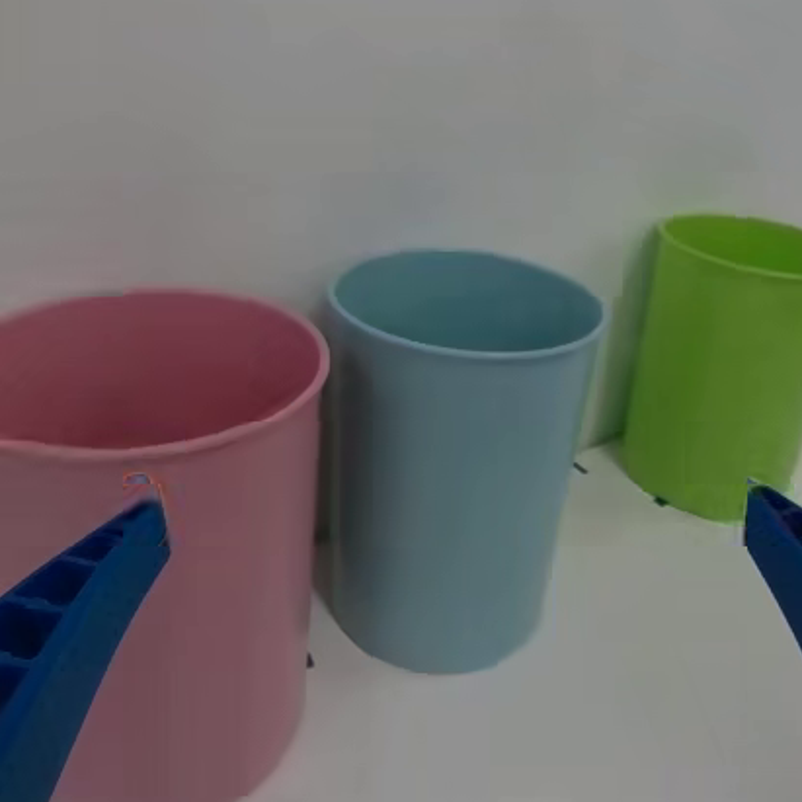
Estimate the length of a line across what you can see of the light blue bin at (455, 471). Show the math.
True size ≈ 26.8 cm
Edges: (392, 663), (477, 252)
Size in the image = √((477 - 392)² + (663 - 252)²) = 420 px
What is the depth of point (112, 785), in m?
0.348
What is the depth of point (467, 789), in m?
0.402
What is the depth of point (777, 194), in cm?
74.7
